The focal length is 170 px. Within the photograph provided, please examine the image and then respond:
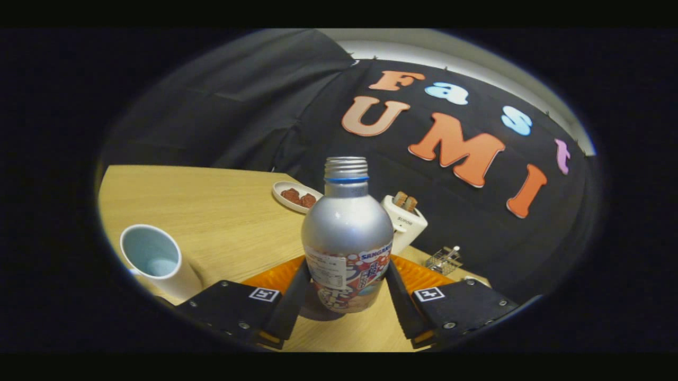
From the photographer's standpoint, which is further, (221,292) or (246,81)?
(246,81)

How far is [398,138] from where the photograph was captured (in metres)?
0.677

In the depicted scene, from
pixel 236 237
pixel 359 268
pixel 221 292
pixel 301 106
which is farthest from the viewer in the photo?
pixel 301 106

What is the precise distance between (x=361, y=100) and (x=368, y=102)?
0.047m

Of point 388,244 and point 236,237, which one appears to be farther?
point 236,237

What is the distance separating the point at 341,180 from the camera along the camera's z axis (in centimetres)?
9.9

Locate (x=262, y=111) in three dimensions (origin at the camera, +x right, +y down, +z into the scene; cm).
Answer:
(-39.5, -48.3, 68.0)

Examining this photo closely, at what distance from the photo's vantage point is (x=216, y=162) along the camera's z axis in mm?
656

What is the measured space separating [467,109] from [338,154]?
26.89 inches

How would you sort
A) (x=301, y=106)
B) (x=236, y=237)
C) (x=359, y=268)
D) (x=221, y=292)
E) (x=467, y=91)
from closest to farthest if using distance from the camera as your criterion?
(x=221, y=292), (x=359, y=268), (x=236, y=237), (x=467, y=91), (x=301, y=106)

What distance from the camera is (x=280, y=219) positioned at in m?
0.405

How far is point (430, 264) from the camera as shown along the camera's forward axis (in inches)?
18.24

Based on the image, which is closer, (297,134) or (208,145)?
(208,145)

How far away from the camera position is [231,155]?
69.6 cm

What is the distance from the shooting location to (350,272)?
10.2 centimetres

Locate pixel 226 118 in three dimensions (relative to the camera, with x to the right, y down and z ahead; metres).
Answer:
(-0.527, -0.410, 0.567)

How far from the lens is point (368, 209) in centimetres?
10.4

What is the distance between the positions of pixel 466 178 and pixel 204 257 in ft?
2.684

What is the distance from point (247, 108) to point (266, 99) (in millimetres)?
108

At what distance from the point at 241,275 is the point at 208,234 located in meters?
0.104

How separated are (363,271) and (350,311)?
6.7cm

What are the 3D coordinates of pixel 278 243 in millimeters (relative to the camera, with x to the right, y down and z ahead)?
(-130, 105, 317)

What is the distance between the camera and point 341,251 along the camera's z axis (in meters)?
0.096
